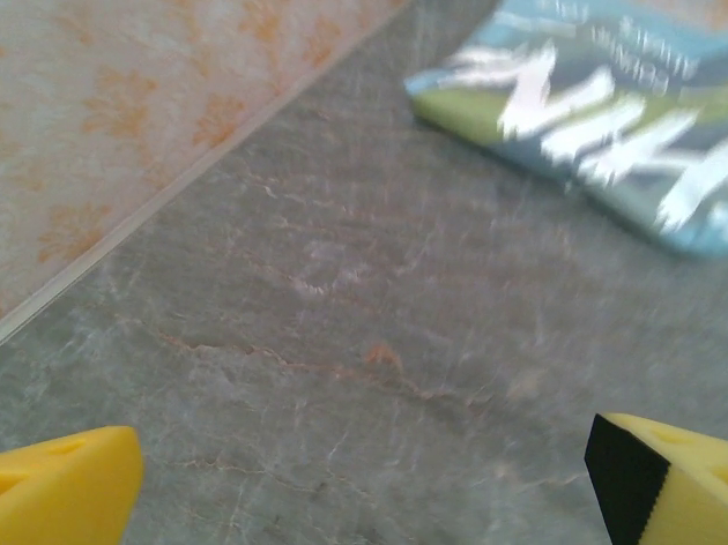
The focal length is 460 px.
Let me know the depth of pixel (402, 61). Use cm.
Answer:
38.0cm
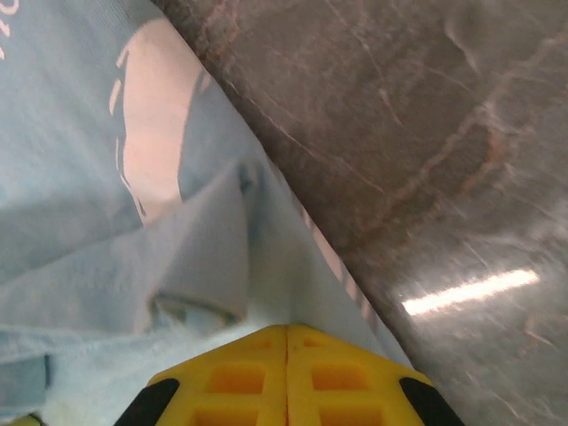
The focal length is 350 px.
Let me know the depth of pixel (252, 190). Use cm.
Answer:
9.0cm
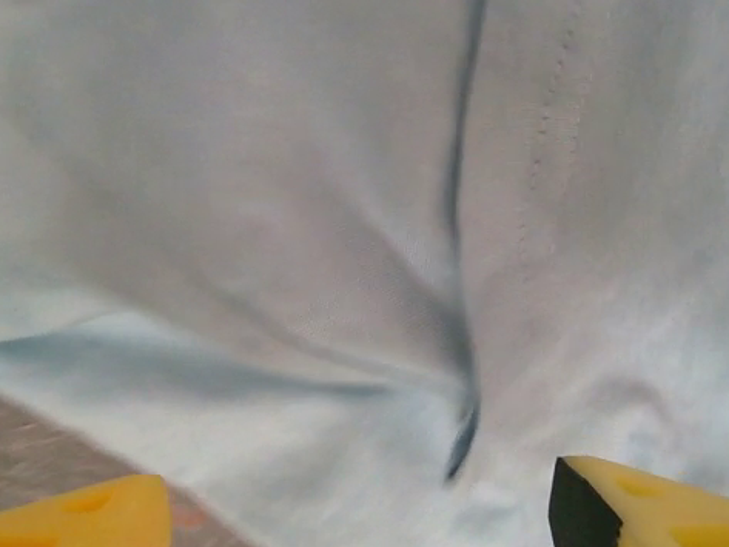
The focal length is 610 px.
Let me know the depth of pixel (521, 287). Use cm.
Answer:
13.1cm
